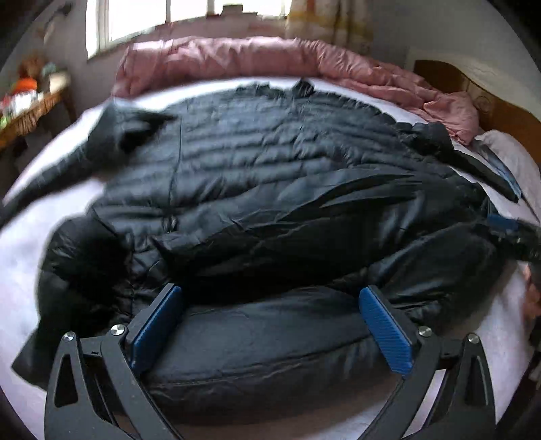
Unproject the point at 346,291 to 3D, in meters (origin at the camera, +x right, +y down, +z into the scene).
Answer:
(0.051, 0.042, 0.123)

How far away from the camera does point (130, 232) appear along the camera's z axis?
126 millimetres

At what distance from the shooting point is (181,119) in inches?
11.52

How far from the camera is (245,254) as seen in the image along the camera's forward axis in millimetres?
124

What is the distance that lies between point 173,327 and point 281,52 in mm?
1017

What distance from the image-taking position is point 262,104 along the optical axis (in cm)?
35.9

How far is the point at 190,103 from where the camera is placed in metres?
0.365

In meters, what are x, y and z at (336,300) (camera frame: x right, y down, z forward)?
(0.040, 0.044, 0.112)

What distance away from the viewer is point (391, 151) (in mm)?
276

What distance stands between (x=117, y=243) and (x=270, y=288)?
11.0cm

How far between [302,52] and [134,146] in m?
0.922

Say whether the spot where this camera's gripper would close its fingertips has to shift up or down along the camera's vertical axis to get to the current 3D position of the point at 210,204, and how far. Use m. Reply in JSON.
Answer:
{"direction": "up", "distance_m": 0.051}

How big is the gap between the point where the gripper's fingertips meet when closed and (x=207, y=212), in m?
0.063

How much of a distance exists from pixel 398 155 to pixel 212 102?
14.46 inches

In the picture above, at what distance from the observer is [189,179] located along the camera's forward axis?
0.577 feet

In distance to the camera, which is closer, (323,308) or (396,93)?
(323,308)

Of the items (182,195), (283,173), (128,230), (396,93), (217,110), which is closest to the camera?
(128,230)

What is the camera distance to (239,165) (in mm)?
194

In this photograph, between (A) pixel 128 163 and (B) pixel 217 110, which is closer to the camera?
(A) pixel 128 163

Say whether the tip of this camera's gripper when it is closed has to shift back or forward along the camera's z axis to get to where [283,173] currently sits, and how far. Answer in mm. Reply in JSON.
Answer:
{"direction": "forward", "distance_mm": 52}

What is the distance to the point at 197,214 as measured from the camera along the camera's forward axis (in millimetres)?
143

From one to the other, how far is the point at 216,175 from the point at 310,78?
0.924 meters

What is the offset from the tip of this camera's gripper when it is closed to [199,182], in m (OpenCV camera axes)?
(-0.060, -0.074, 0.042)

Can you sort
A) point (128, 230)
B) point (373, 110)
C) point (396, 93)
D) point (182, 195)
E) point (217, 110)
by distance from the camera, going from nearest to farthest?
1. point (128, 230)
2. point (182, 195)
3. point (217, 110)
4. point (373, 110)
5. point (396, 93)

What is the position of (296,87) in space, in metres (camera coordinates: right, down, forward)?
(0.067, -0.336, 0.419)

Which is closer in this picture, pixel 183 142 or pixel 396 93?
pixel 183 142

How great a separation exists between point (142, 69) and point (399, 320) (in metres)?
0.972
